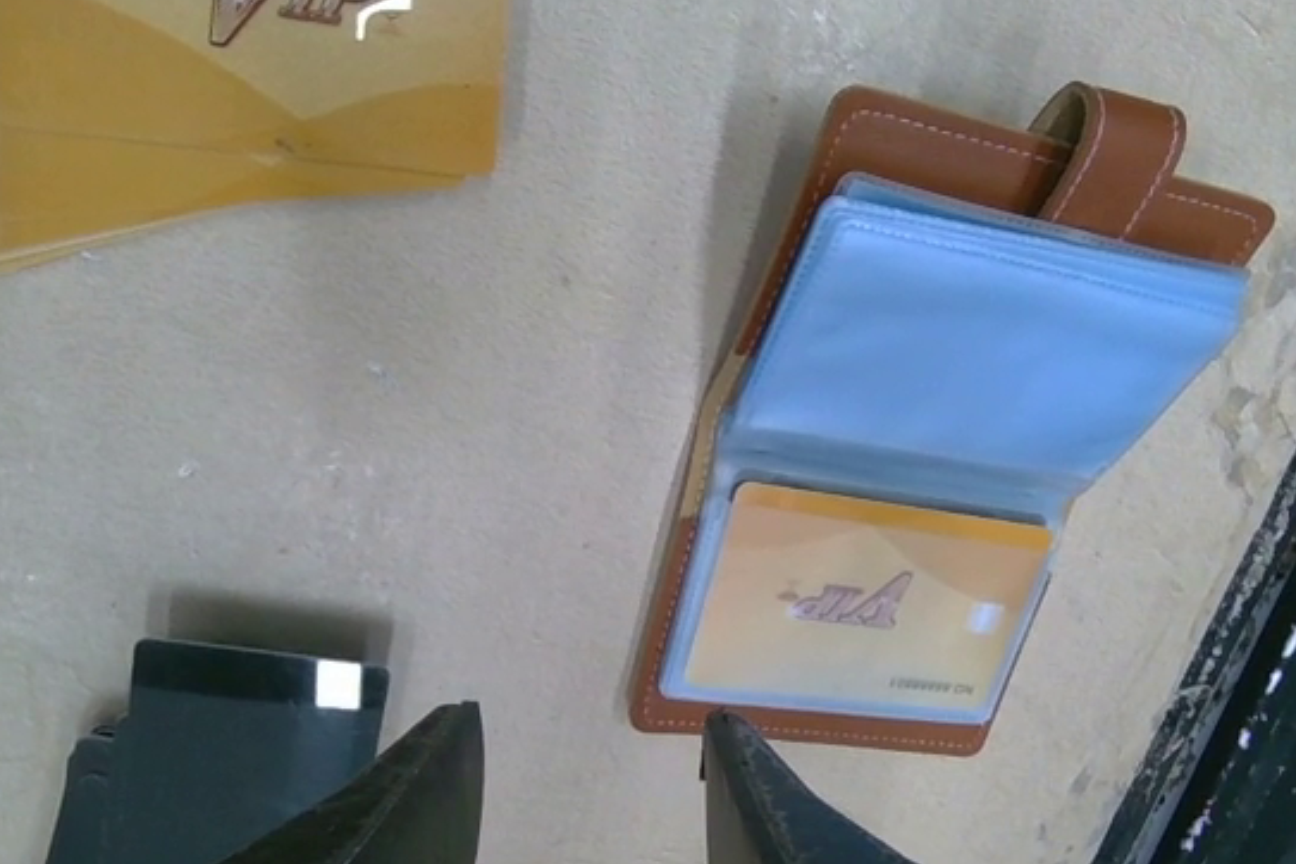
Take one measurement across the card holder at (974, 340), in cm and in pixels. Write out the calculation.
Real size ≈ 16.1 cm
Edge pixels: (806, 737), (1090, 88)
Size in the image = √((1090 − 806)² + (737 − 88)²) = 708 px
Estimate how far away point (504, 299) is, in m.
0.22
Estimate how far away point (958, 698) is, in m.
0.27
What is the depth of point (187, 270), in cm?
20.1
